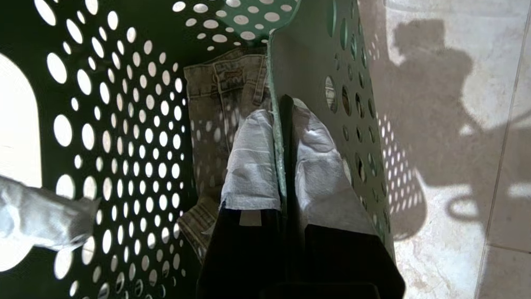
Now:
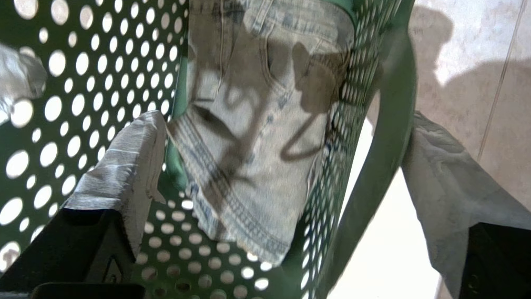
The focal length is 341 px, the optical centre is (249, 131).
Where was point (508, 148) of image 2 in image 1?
[527, 145]
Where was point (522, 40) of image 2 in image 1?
[529, 56]
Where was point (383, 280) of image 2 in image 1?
[425, 267]
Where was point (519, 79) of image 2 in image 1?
[530, 87]
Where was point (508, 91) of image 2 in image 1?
[522, 98]
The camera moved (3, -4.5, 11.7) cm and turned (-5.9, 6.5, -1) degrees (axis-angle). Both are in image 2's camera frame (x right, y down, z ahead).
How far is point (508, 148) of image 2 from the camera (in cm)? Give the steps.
Match in image 1: (527, 145)
Lens distortion: too large to triangulate
Depth by eye ≈ 40.4 cm
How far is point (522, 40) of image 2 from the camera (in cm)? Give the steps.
Match in image 1: (529, 56)
Lens distortion: too large to triangulate
Depth by eye ≈ 38.0 cm
